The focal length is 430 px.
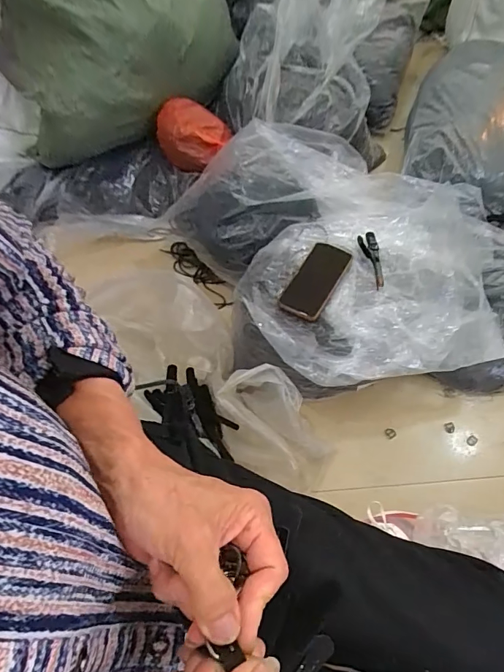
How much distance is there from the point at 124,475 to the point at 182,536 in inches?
2.03

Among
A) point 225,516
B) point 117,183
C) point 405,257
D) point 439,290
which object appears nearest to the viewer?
point 225,516

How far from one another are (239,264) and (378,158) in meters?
0.614

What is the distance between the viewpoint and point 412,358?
27.98 inches

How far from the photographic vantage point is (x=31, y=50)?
1215 mm

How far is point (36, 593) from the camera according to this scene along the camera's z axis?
17.0 centimetres

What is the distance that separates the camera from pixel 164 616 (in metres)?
0.257

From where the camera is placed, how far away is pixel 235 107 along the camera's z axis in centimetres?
122.1

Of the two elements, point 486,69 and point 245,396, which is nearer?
point 245,396

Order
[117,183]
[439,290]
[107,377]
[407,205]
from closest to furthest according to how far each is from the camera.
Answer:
[107,377] < [439,290] < [407,205] < [117,183]

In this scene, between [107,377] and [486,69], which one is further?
[486,69]

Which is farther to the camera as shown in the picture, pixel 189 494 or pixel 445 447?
pixel 445 447

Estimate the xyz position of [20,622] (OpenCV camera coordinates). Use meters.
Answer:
(-0.089, 0.112, 0.164)

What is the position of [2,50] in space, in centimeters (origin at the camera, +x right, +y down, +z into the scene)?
(-55.2, -62.9, 123.6)

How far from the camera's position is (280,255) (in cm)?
85.2

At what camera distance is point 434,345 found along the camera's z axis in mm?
696

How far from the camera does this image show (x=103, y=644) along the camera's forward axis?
0.719 feet

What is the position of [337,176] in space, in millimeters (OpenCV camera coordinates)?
(187, -321, 959)

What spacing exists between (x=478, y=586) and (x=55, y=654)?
0.284 metres

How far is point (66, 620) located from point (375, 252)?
0.770 metres

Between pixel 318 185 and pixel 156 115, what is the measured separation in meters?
0.474

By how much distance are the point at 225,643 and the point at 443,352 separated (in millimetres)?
631

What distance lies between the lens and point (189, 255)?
1.097 metres
